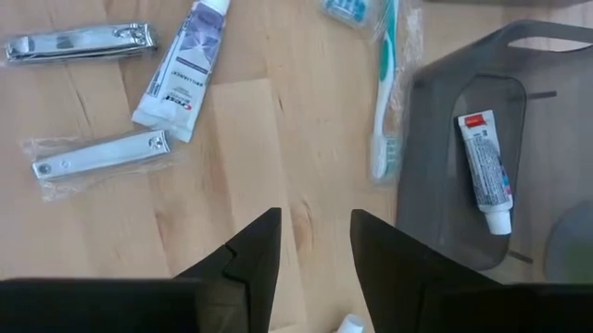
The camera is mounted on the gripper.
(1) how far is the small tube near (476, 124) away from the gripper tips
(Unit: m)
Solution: 0.201 m
